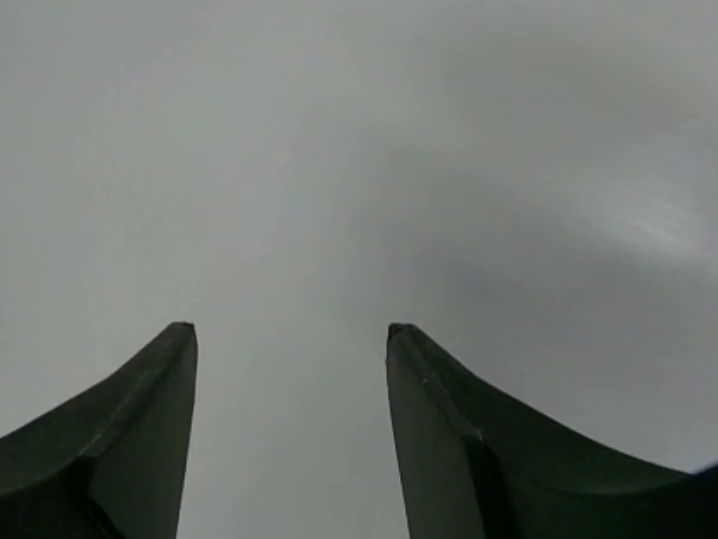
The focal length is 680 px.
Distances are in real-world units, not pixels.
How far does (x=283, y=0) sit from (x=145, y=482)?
305 millimetres

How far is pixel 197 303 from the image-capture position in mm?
387

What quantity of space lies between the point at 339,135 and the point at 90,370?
23.0 centimetres

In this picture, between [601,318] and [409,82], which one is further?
[409,82]

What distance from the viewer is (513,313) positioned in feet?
1.00

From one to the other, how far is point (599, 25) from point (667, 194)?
0.07 m

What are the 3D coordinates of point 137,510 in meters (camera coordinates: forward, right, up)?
(0.094, -0.031, -0.034)

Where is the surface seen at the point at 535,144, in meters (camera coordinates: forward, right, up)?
(0.297, 0.076, 0.054)

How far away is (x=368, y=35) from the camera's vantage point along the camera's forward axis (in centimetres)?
32.9

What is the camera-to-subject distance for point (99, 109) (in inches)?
16.31

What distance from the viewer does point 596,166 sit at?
28.7cm

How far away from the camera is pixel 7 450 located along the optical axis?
79 mm

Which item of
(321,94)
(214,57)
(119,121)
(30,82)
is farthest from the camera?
(30,82)

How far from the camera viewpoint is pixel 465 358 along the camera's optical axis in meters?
0.32

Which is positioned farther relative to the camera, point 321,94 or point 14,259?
point 14,259

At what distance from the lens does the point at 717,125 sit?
0.876 ft

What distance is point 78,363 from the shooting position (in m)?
0.43

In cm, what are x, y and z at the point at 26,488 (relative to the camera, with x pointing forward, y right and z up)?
(6.2, -3.1, -2.1)

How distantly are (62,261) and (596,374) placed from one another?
33.2 cm

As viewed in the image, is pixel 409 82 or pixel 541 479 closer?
pixel 541 479

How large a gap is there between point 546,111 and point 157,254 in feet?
0.76

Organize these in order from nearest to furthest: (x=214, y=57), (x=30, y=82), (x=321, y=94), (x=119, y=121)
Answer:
(x=321, y=94) < (x=214, y=57) < (x=119, y=121) < (x=30, y=82)

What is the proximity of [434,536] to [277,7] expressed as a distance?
30.9 cm
